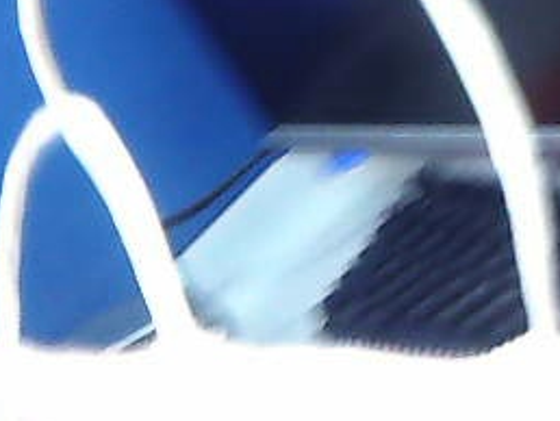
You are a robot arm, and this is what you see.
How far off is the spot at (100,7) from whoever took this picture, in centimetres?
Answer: 75.4 centimetres, roughly.
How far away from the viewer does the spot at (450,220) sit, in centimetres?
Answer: Around 59.0 centimetres.
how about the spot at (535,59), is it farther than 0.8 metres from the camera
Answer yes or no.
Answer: No
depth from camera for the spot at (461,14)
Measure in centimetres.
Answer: I'd say 39.8 centimetres.
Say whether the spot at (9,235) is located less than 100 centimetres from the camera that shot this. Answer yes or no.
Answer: Yes
